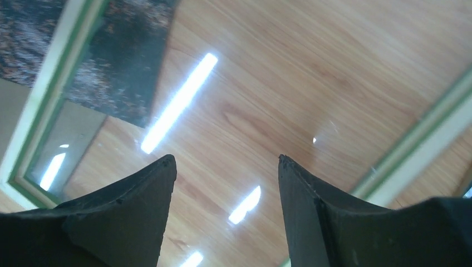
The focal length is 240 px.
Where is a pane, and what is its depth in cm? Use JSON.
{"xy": [304, 79], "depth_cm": 21.2}
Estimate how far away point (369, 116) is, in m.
0.204
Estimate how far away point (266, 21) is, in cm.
21.1
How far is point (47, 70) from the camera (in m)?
0.239
